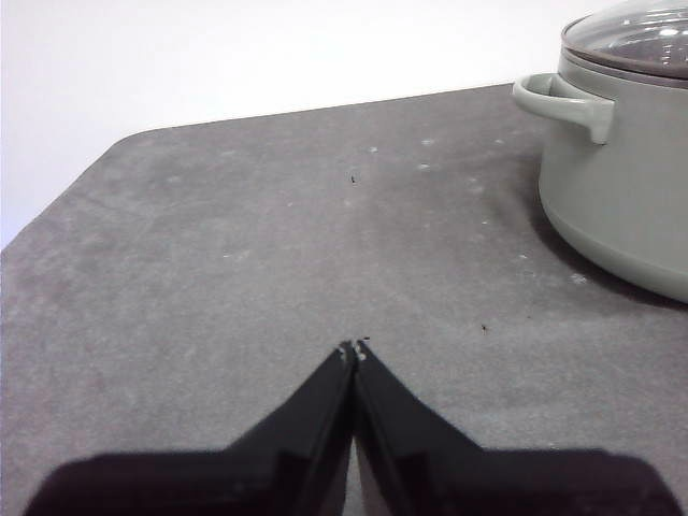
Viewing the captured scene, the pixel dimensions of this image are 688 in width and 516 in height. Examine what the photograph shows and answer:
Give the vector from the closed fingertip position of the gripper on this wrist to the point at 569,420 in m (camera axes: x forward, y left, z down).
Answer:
(0.116, -0.110, 0.055)

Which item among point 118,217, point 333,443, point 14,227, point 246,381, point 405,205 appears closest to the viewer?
point 333,443

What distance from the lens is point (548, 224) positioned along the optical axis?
0.401m

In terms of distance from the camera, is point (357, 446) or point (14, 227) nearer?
point (357, 446)

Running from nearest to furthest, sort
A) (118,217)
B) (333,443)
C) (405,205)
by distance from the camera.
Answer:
(333,443) < (405,205) < (118,217)

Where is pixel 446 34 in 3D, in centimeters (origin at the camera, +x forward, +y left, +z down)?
(71.1, -13.7, -32.5)

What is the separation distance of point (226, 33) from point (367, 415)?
71.7cm

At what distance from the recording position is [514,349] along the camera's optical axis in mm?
293

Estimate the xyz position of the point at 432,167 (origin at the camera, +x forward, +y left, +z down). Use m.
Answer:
(0.521, -0.086, -0.098)

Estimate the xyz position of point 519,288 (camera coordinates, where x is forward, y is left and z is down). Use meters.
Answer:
(0.339, -0.116, 0.021)

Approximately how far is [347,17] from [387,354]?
1.828ft

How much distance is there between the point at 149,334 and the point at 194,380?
0.213 feet

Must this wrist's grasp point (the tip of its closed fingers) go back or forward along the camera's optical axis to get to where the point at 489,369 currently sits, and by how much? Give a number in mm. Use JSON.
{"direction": "forward", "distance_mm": 150}

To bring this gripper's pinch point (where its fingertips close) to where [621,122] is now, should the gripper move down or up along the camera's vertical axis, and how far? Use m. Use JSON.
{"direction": "up", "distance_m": 0.108}

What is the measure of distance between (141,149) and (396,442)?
0.704 m

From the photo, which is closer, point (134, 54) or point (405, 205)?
point (405, 205)

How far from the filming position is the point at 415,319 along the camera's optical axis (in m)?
0.326

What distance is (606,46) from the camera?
0.368 meters

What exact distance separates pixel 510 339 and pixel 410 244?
129 millimetres

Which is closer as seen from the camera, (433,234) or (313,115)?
(433,234)

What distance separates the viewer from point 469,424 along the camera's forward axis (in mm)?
255

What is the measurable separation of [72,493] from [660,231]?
32.3cm

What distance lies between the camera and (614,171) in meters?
0.305

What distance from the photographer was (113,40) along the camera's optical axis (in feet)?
2.261

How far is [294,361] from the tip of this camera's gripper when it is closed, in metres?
0.183

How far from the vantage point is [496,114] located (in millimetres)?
619

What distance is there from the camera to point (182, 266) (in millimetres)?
420
